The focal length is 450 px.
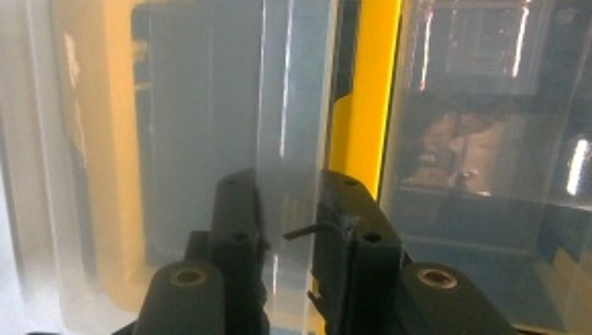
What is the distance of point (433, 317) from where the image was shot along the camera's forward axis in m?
0.064

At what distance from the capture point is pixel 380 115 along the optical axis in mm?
148

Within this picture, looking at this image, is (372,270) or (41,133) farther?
(41,133)

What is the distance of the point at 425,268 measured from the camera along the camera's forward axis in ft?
0.250

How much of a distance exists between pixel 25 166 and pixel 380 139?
12.4cm

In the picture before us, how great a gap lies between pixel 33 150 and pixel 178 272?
0.371 ft

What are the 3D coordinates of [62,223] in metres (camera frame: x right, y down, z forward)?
(-0.092, 0.022, 0.165)

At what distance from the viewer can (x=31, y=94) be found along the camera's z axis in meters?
0.148

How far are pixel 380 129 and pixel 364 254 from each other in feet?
0.262

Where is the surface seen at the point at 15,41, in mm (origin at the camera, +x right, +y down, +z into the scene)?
(-89, -40, 132)

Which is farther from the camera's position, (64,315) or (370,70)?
(64,315)

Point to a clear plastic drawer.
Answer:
(219, 148)

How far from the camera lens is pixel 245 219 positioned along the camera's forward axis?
0.084m

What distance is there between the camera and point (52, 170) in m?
0.155

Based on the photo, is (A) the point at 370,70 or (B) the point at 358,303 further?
(A) the point at 370,70

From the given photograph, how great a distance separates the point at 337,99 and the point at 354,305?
0.086m

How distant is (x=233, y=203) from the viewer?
9.0cm

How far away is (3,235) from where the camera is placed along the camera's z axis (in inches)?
5.54
